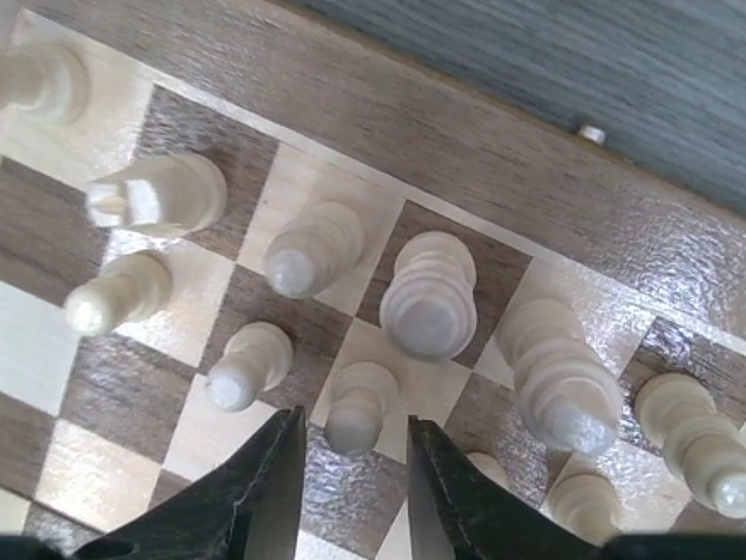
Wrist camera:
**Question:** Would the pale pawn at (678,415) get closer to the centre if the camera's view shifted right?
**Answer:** yes

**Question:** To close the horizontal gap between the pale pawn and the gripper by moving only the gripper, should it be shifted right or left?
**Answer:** right

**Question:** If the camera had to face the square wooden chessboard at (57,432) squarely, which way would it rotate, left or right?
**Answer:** left

